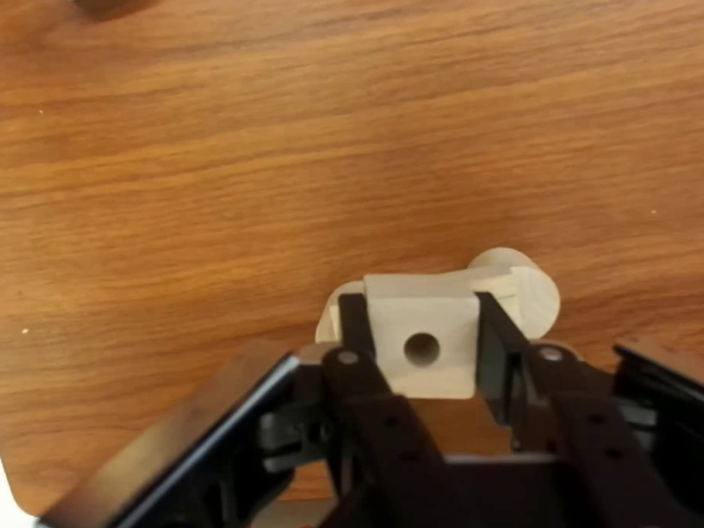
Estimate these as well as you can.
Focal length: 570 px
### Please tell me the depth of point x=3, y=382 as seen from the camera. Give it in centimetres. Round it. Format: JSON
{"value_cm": 26}

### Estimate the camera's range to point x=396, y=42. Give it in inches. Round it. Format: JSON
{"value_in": 8}

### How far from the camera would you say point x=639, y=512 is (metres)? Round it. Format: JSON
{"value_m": 0.07}

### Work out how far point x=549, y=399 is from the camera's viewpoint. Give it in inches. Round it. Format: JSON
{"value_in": 4}

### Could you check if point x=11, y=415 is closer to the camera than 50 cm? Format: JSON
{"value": true}

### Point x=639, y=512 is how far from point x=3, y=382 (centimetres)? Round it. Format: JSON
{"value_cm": 27}

